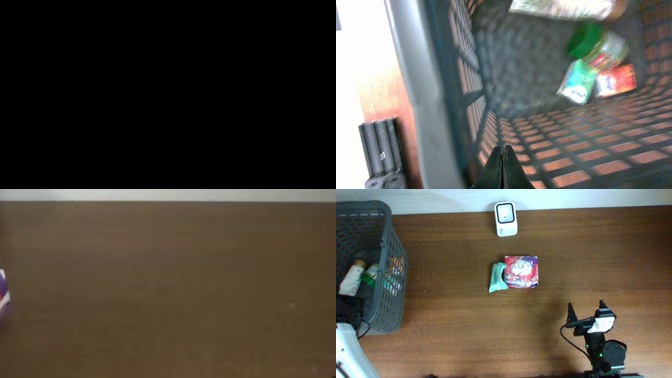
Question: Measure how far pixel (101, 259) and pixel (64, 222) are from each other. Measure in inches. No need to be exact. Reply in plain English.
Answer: Estimated: 5 inches.

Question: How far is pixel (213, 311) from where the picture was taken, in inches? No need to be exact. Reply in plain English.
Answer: It's 16 inches away.

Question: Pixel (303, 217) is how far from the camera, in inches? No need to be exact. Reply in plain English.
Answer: That's 23 inches.

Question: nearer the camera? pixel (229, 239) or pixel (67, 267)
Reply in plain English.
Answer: pixel (67, 267)

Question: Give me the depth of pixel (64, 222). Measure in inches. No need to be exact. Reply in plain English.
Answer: 22 inches.

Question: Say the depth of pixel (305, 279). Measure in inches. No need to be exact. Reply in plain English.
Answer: Looks like 18 inches.

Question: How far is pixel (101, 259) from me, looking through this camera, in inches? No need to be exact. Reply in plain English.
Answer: Its depth is about 19 inches.

